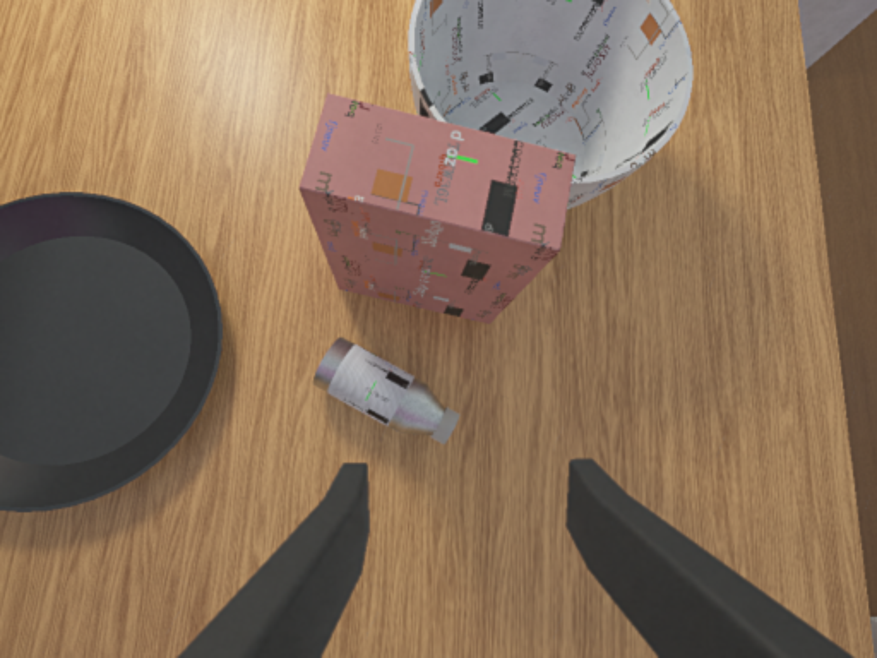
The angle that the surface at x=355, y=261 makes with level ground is 90°.
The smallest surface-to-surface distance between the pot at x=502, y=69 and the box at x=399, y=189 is 17 mm.
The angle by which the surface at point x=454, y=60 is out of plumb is 17°.
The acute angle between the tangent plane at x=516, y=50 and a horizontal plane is 71°.
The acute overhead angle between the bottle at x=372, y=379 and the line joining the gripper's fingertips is 29°.
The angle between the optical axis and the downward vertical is 12°.
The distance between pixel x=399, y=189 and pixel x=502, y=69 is 324 mm.
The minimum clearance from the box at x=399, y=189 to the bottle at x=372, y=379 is 48 mm.
